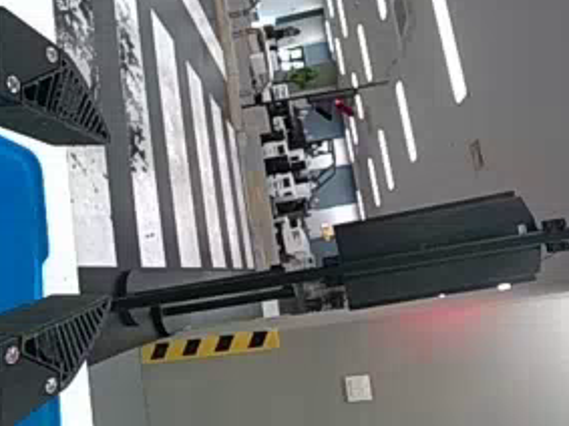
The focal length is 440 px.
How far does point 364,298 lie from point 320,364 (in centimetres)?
75.9

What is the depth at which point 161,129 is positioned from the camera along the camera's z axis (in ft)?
11.302

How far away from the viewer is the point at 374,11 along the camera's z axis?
774.7cm

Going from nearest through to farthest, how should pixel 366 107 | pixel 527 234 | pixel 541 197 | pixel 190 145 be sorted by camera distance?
1. pixel 527 234
2. pixel 541 197
3. pixel 190 145
4. pixel 366 107

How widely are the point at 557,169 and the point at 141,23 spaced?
10.531 feet

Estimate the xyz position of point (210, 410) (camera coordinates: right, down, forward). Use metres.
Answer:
(-0.406, 1.075, 2.327)

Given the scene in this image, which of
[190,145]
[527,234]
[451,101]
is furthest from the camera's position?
[451,101]

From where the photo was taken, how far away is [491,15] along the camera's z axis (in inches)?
142.08

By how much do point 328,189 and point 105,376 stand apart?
24.786 ft

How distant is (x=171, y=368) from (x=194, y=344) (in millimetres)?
183

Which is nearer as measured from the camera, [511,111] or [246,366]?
[246,366]

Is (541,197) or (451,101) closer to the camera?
(541,197)

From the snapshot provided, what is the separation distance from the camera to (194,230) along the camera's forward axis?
387.9cm

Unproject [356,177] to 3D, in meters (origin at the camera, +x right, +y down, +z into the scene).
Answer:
(1.405, -0.692, 8.741)

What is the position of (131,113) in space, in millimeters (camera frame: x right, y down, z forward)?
(-1028, -669, 2868)

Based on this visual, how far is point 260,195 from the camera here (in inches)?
312.41

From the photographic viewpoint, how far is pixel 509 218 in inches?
65.64

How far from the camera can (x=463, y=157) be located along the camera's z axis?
4.791 m

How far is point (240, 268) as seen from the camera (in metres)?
5.736

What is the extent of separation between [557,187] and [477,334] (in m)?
1.407

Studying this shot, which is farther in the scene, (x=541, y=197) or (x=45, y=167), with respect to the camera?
(x=541, y=197)

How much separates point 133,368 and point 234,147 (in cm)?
492.9

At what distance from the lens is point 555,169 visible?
3027 mm
